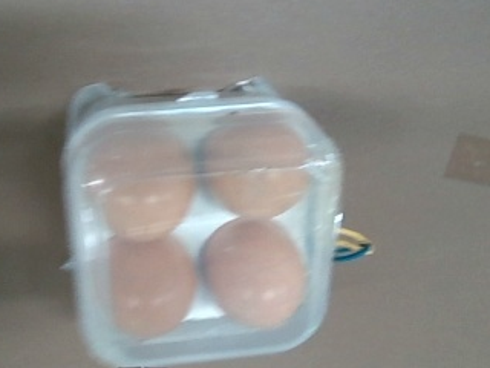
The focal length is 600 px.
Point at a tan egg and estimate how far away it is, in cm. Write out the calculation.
Position in the image: (254, 155)
Endpoints: (204, 167), (303, 167)
Apparent size = 303 - 204 = 99 px
True size ~ 3.7 cm
Distance from the camera = focal length * true size / apparent size = 600 * 3.7 / 99 = 22.4 cm
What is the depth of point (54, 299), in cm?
28.5
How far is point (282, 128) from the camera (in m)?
0.224
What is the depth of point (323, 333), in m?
0.317
